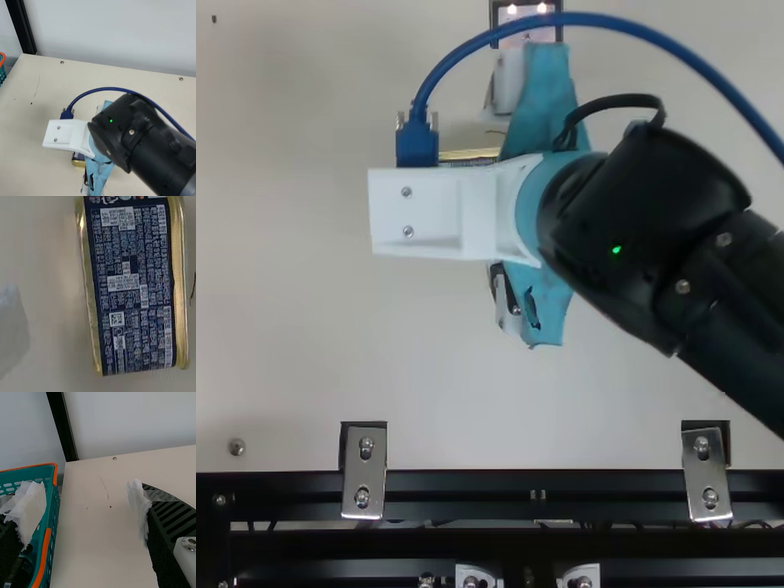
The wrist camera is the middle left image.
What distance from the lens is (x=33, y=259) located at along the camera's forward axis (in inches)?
8.32

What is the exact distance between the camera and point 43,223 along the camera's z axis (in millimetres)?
208

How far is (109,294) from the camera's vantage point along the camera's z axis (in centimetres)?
17.3

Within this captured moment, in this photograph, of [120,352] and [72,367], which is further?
[72,367]

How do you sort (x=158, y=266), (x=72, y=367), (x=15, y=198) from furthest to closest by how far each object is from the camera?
(x=72, y=367) > (x=15, y=198) > (x=158, y=266)

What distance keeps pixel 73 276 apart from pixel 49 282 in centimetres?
1.5

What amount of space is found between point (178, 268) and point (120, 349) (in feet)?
0.170

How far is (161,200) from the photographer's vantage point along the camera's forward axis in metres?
0.168

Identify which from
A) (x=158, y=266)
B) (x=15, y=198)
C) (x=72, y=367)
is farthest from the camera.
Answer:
(x=72, y=367)

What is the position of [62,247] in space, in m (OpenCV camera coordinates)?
(-0.021, -0.027, 0.212)

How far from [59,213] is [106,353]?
0.087 metres

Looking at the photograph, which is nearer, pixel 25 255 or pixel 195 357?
pixel 25 255

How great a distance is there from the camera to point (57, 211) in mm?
207

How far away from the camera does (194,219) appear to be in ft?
0.715

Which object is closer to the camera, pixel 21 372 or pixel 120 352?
pixel 120 352

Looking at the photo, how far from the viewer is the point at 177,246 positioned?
6.72 inches

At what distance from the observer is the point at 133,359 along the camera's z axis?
7.17 inches

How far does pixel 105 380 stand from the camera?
233 millimetres

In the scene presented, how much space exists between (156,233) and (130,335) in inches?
2.10

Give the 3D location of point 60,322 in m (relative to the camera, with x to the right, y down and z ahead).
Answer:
(-0.022, 0.018, 0.221)

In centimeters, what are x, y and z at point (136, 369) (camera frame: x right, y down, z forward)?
(2.1, 4.1, 18.4)

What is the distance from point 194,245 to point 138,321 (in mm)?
77

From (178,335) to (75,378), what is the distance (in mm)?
84
